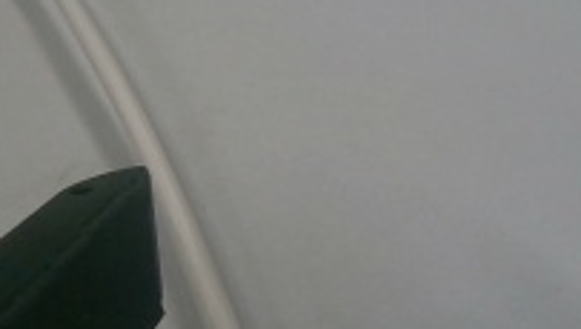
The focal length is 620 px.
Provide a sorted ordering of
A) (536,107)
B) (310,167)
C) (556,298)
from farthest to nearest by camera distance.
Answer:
1. (536,107)
2. (310,167)
3. (556,298)

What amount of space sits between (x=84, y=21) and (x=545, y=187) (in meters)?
0.158

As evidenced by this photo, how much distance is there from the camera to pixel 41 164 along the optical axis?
0.191 m

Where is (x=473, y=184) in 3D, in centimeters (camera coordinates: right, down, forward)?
(5.7, 0.6, 18.8)

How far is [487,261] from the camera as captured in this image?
17.0cm

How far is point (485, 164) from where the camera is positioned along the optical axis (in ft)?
0.637

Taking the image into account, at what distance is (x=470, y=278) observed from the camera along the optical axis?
0.166 metres

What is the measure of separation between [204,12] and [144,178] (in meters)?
0.165

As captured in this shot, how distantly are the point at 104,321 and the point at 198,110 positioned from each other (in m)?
0.136

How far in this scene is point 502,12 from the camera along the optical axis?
9.81 inches

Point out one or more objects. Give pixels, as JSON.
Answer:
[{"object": "cable", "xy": [181, 227]}]

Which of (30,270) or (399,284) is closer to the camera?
(30,270)

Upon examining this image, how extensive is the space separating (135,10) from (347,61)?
8.3cm

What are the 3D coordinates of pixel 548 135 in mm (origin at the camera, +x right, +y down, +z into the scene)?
(88, -10, 203)

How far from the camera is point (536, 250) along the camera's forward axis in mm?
172

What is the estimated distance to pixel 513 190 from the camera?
187mm

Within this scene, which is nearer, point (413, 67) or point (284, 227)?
point (284, 227)

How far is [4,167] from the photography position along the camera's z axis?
0.189 meters
